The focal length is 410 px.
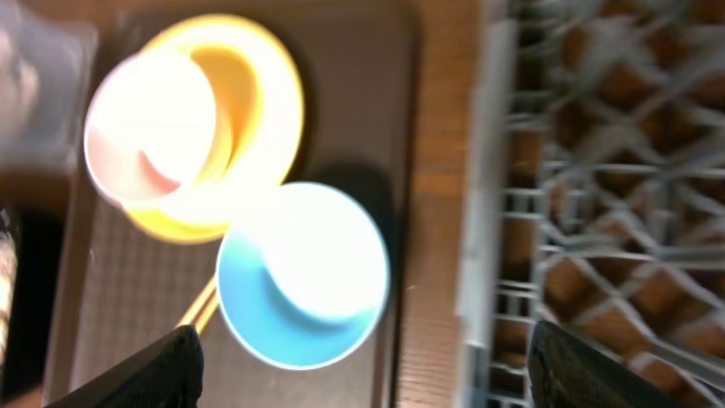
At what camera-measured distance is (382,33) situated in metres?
0.322

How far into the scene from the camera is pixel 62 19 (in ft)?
1.343

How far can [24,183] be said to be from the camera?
0.395m

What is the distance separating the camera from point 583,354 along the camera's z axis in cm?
7.6

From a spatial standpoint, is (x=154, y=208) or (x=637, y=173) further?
(x=154, y=208)

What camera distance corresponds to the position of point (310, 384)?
0.301m

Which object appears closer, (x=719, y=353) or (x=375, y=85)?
(x=719, y=353)

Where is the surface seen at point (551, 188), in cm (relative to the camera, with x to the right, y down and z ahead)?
(12.3, -1.0, 26.6)

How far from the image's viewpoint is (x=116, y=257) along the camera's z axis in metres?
0.357

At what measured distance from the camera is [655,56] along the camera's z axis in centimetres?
26.3

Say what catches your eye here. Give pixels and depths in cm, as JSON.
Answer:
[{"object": "blue bowl", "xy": [301, 275], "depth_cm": 30.7}]

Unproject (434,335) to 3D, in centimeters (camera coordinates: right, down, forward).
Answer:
(5.1, 9.2, 28.6)

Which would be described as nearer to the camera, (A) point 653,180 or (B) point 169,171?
(A) point 653,180

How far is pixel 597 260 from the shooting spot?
0.257 meters

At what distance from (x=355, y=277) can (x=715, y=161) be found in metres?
0.236

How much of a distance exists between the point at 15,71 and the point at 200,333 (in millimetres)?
340

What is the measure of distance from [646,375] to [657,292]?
5.1cm

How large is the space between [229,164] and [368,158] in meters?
0.117
